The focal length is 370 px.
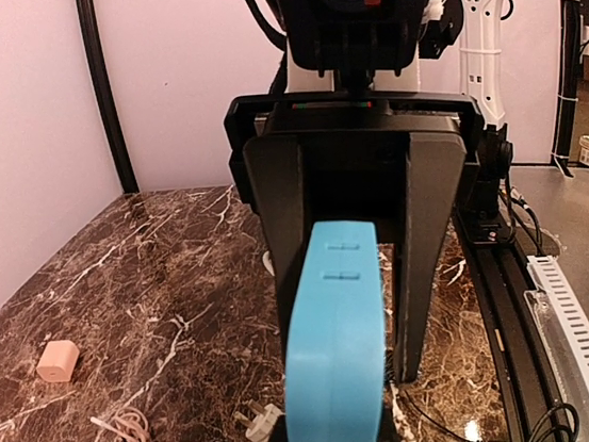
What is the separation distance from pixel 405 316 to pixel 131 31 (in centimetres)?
85.2

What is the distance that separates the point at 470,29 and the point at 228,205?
1.621 feet

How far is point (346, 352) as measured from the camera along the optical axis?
56 mm

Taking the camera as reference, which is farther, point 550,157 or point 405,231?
point 550,157

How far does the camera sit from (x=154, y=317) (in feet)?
1.365

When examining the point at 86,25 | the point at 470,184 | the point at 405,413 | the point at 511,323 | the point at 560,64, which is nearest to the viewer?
the point at 470,184

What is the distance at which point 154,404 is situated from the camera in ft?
0.997

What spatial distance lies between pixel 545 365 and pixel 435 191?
293 millimetres

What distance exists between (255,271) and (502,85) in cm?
58.4

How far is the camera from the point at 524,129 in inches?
25.05

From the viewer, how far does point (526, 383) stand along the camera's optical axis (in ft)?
0.855

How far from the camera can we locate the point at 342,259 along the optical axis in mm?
77

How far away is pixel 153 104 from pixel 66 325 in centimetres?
54.8

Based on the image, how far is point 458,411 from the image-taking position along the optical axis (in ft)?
0.839

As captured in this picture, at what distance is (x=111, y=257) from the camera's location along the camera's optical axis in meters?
0.562

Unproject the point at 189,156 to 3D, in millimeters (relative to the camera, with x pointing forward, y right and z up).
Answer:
(830, -248, 154)

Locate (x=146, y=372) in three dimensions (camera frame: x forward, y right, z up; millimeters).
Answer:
(340, -156, -157)

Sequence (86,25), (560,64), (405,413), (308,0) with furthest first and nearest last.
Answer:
(86,25), (560,64), (405,413), (308,0)

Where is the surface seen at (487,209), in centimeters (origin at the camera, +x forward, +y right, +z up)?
(48.9, 28.4, 1.9)

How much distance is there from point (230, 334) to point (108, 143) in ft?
2.182

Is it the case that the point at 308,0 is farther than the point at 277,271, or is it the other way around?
the point at 277,271

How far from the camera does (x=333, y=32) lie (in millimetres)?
85

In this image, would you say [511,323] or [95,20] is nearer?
[511,323]
